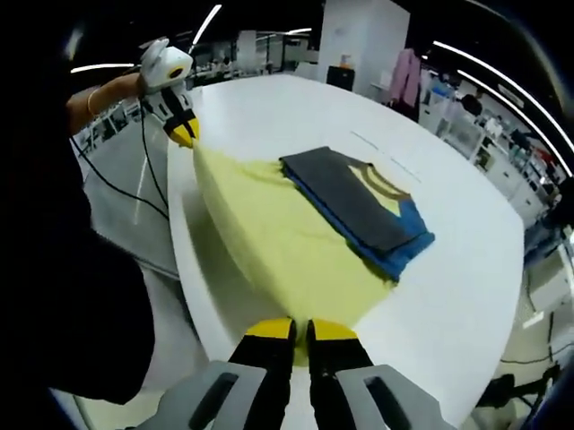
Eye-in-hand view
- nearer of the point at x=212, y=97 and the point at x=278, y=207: The point at x=278, y=207
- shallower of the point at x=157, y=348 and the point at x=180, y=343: The point at x=157, y=348
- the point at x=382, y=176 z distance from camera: 41 centimetres
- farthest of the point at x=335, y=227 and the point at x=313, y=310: The point at x=335, y=227
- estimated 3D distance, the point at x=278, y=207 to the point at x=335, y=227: 10 centimetres
